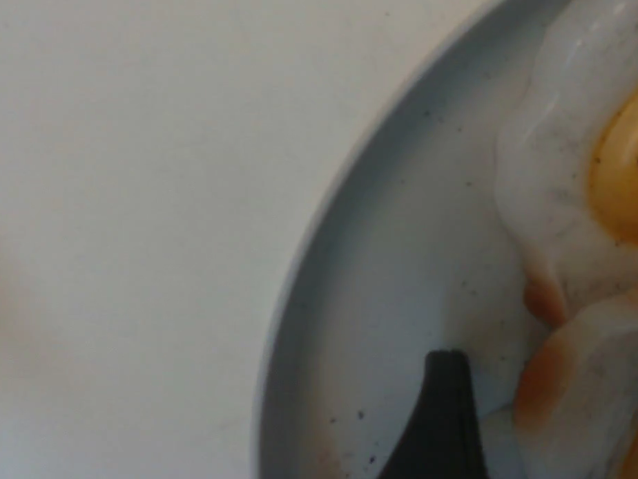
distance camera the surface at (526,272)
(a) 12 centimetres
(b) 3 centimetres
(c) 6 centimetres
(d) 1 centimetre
a

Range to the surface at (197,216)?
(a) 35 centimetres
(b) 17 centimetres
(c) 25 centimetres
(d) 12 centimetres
d

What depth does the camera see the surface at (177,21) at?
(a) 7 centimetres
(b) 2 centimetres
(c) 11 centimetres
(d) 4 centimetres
c

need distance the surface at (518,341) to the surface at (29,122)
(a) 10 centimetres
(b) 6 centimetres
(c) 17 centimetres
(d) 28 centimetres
a

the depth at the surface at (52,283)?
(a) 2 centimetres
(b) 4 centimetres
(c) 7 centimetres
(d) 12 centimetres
d

